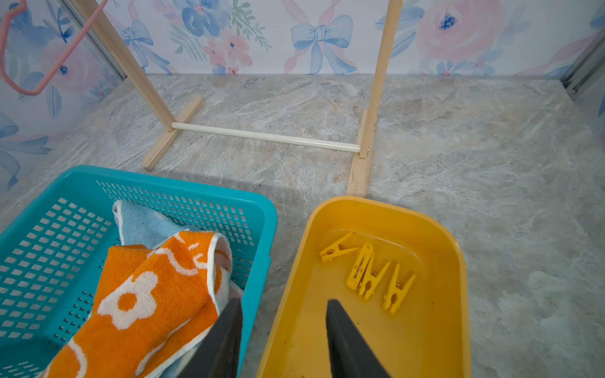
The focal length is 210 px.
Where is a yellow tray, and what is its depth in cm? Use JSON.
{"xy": [327, 209], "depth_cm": 28.2}
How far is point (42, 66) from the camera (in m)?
0.57
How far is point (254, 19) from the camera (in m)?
0.51
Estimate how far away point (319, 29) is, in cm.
48.9
